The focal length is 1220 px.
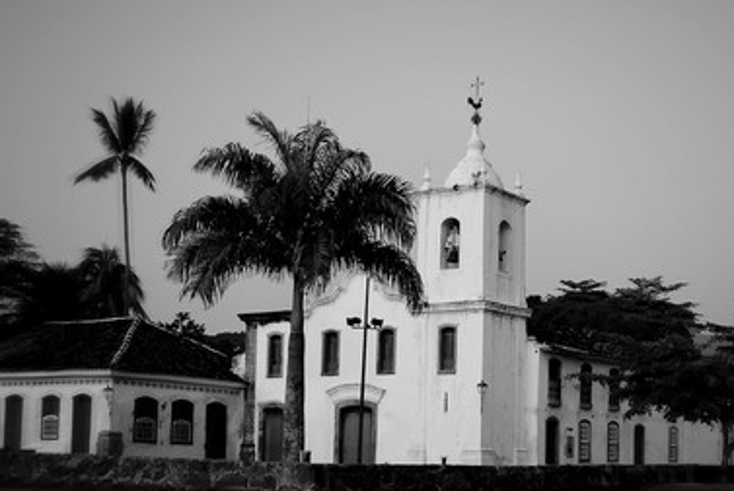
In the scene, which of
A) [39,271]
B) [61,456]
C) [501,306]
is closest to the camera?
[61,456]

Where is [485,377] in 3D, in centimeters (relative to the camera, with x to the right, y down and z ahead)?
(358, 397, 3655)

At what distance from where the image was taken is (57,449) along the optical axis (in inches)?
1347

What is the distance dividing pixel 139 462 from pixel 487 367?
15.4m

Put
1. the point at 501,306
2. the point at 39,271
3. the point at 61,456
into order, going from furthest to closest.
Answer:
1. the point at 39,271
2. the point at 501,306
3. the point at 61,456

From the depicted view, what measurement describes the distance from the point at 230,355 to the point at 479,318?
10440 millimetres

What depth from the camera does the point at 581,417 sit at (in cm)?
4015

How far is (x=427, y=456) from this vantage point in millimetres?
37069

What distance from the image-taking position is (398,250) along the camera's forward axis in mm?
27053

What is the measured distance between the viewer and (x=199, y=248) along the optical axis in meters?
25.8

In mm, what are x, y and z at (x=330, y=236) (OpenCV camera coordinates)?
(-771, -181, 25599)

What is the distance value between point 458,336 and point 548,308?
3183cm

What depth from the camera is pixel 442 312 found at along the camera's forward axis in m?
37.5

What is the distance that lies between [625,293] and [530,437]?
3177cm

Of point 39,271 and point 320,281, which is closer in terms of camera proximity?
point 320,281

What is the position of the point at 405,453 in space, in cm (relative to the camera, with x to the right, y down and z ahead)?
(121, 643, 3757)

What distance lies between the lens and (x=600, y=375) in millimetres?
40374

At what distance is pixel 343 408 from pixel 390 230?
14153mm

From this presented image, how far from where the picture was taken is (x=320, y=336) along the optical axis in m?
40.1

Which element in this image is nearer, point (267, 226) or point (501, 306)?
point (267, 226)

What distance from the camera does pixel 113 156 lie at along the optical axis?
4771 cm

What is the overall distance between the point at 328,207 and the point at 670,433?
24.6 m

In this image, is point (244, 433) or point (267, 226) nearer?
point (267, 226)
